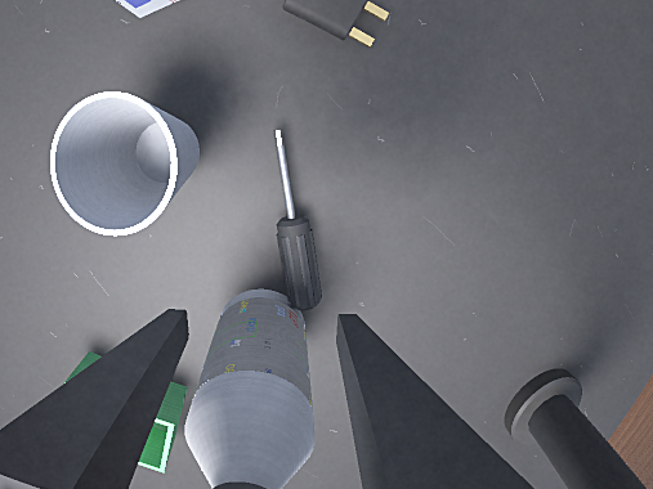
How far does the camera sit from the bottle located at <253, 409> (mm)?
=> 164 mm
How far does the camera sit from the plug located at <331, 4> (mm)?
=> 217 mm
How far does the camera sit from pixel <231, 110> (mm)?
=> 246 mm
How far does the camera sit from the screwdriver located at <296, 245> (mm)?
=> 254 mm
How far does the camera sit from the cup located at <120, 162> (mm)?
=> 223 mm
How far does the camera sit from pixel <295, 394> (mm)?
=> 185 mm
